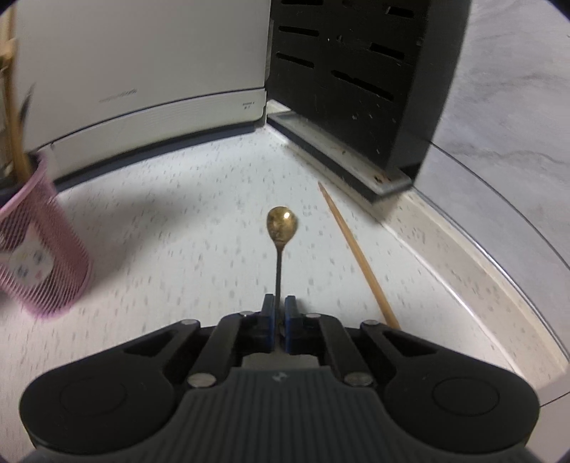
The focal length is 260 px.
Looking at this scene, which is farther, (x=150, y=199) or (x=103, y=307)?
(x=150, y=199)

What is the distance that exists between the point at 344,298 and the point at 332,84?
0.517ft

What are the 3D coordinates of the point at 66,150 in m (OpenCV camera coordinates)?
(-0.243, -0.100, 0.216)

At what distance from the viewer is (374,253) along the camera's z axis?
212 millimetres

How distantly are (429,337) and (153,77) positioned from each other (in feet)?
1.16

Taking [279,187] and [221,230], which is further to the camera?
[279,187]

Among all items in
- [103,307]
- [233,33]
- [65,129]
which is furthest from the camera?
[233,33]

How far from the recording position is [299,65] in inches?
7.64

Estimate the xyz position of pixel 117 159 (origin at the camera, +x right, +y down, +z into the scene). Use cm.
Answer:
(-20.0, -9.6, 26.9)

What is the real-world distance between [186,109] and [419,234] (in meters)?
0.28

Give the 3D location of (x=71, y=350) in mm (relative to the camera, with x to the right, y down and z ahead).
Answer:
(-143, 76, 128)

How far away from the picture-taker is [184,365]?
6.7cm

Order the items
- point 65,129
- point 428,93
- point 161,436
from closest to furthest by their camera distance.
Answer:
point 161,436
point 428,93
point 65,129

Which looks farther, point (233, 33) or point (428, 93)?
point (233, 33)

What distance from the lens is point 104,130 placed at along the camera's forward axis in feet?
0.77

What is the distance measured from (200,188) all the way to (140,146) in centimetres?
11.4

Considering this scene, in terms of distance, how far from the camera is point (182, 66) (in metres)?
0.24

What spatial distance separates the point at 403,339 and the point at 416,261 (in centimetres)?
15.6

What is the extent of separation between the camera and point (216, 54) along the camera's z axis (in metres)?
0.25

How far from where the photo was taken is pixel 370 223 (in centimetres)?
23.8

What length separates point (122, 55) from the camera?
18.7 cm

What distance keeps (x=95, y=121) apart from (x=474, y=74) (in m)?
0.35

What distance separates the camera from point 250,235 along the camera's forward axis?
21.4 cm
